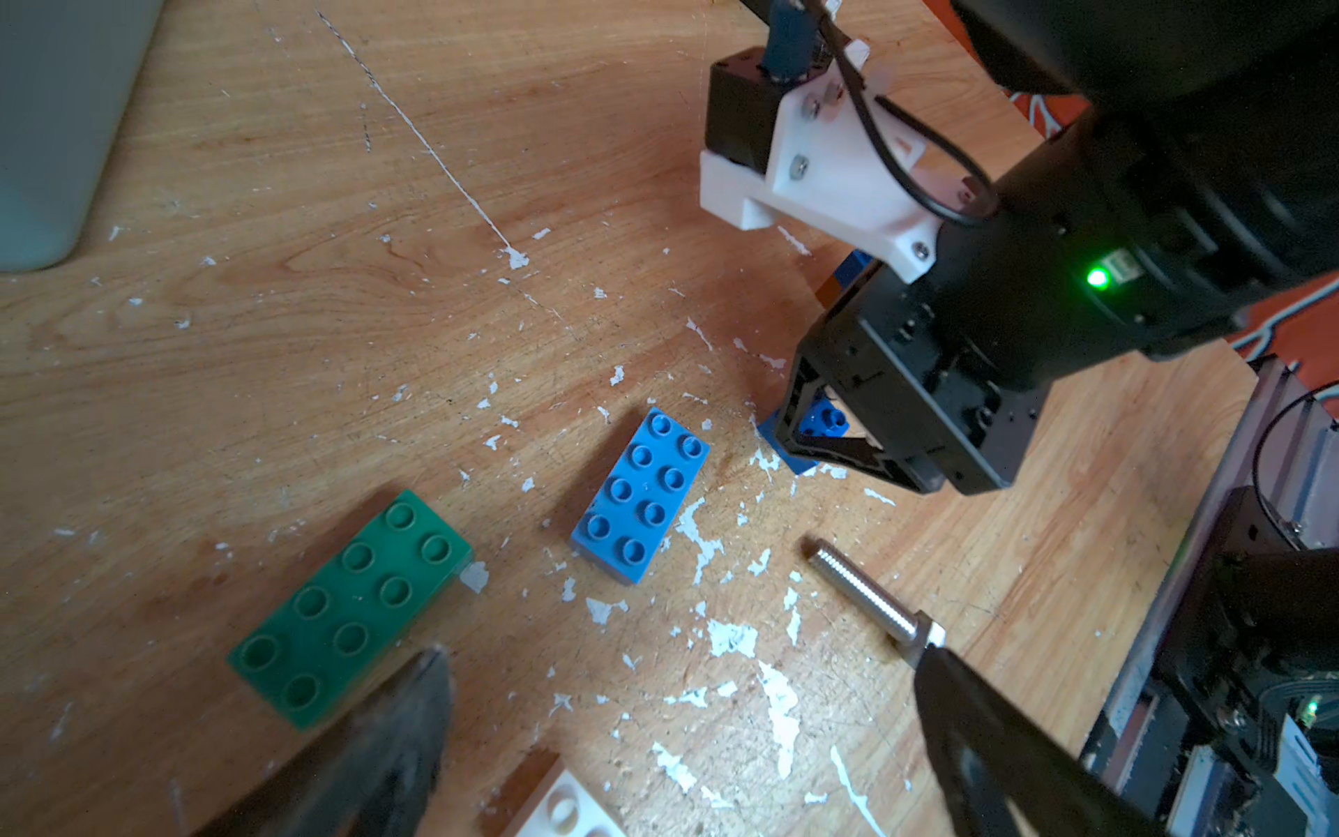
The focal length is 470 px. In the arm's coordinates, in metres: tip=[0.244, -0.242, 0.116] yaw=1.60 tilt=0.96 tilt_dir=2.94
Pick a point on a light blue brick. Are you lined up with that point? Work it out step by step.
Light blue brick: pixel (630, 515)
Going straight down, the gripper lands at: (599, 659)
Offset right in the image: about 0.005 m
Offset up in the image: about 0.049 m
Image right, in the arm's axes = (cos(yaw), sin(yaw)) = (cos(1.60), sin(1.60)) = (-0.029, 1.000)
Image up, in the arm's axes = (-sin(yaw), cos(yaw)) = (-1.000, -0.029)
Move = offset right * image right + offset up * image up = 0.005 * (-0.029, 1.000) + 0.049 * (-1.000, -0.029) = (-0.049, 0.004) m
New position = tip + move = (0.244, -0.242) + (-0.049, 0.004) = (0.195, -0.238) m
Distance to move = sqrt((-0.049)^2 + 0.004^2) = 0.049 m
Lined up (within 0.02 m)? 0.049 >= 0.02, so no
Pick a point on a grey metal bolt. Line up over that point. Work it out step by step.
Grey metal bolt: pixel (913, 629)
Going straight down, the gripper lands at: (599, 659)
Offset right in the image: about 0.137 m
Offset up in the image: about 0.010 m
Image right, in the arm's axes = (cos(yaw), sin(yaw)) = (cos(1.60), sin(1.60)) = (-0.029, 1.000)
Image up, in the arm's axes = (-sin(yaw), cos(yaw)) = (-1.000, -0.029)
Move = offset right * image right + offset up * image up = 0.137 * (-0.029, 1.000) + 0.010 * (-1.000, -0.029) = (-0.014, 0.137) m
New position = tip + move = (0.244, -0.242) + (-0.014, 0.137) = (0.230, -0.105) m
Distance to move = sqrt((-0.014)^2 + 0.137^2) = 0.138 m
Already lined up (within 0.02 m)? 0.138 >= 0.02, so no
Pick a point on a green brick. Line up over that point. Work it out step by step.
Green brick: pixel (332, 629)
Going straight down, the gripper lands at: (599, 659)
Offset right in the image: about -0.088 m
Offset up in the image: about 0.010 m
Image right, in the arm's axes = (cos(yaw), sin(yaw)) = (cos(1.60), sin(1.60)) = (-0.029, 1.000)
Image up, in the arm's axes = (-sin(yaw), cos(yaw)) = (-1.000, -0.029)
Move = offset right * image right + offset up * image up = -0.088 * (-0.029, 1.000) + 0.010 * (-1.000, -0.029) = (-0.007, -0.088) m
New position = tip + move = (0.244, -0.242) + (-0.007, -0.088) = (0.237, -0.330) m
Distance to move = sqrt((-0.007)^2 + (-0.088)^2) = 0.088 m
Already lined up (within 0.02 m)? 0.088 >= 0.02, so no
